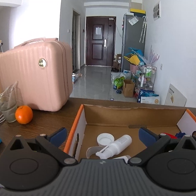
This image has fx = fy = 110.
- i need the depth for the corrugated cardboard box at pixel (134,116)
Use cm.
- 30.4 cm
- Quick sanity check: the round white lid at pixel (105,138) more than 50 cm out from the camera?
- No
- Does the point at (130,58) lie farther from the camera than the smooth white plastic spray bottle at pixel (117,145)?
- Yes
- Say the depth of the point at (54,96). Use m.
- 0.334 m
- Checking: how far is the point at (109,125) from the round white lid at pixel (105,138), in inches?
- 2.5 in
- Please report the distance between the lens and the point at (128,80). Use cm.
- 231.4 cm
